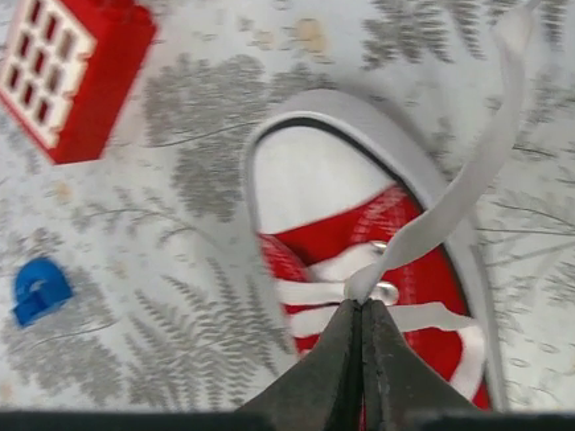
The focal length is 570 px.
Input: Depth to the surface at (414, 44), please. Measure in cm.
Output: Seen from the camera, the surface at (414, 44) lies at a depth of 23.9 centimetres.
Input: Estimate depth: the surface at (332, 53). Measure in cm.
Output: The camera sees the surface at (332, 53) at a depth of 26.3 centimetres.
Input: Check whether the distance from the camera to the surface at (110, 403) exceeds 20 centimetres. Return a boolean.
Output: True
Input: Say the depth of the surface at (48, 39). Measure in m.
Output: Seen from the camera, the surface at (48, 39) lies at a depth of 0.324 metres.
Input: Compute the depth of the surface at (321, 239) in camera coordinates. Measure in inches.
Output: In this image, the depth of the surface at (321, 239) is roughly 9.2 inches.
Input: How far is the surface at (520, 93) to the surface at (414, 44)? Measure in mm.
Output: Taking depth into account, the surface at (520, 93) and the surface at (414, 44) are 51 millimetres apart.
